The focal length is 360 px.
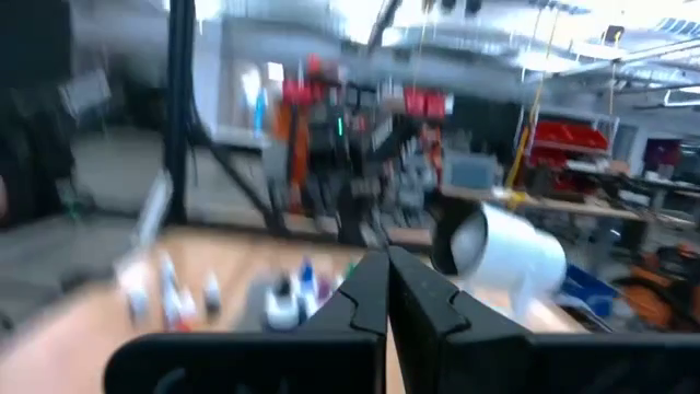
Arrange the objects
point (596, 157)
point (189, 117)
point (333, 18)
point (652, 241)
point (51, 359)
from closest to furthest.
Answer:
point (51, 359)
point (189, 117)
point (652, 241)
point (596, 157)
point (333, 18)

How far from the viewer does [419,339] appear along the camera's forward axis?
72 millimetres

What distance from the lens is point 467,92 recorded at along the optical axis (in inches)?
175.48

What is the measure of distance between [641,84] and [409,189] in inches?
159.57

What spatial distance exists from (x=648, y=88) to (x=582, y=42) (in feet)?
3.538

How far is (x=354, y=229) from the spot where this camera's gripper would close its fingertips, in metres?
0.641

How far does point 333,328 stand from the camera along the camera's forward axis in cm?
5.9

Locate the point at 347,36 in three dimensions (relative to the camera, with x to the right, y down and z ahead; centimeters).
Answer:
(-6.1, -193.5, 422.9)

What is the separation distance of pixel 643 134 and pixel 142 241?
18.709 ft

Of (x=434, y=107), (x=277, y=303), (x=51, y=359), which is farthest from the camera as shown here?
(x=434, y=107)

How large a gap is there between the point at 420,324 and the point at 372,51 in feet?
15.166

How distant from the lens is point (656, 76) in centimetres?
431.5

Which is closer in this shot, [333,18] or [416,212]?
[416,212]

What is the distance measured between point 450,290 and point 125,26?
4283 millimetres

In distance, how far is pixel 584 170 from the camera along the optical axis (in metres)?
3.531

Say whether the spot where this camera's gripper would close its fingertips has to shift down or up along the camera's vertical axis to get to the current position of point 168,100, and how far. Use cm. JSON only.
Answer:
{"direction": "up", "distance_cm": 20.2}

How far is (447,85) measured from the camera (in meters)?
4.434

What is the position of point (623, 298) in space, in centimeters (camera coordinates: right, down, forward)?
(186.5, 68.5, 241.1)

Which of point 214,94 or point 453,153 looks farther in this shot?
point 214,94

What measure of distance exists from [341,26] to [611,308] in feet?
12.489

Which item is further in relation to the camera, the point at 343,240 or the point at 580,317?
the point at 343,240

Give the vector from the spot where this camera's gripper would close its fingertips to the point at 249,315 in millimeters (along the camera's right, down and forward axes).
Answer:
(-120, 106, 267)

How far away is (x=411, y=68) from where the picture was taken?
4.398 metres

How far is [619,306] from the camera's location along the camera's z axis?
7.837ft

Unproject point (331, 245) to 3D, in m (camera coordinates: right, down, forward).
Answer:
(-0.043, 0.100, 0.750)

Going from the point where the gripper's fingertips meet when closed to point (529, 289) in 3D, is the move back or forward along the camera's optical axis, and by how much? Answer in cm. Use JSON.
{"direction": "forward", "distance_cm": 33.2}

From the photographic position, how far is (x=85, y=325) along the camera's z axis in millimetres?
393
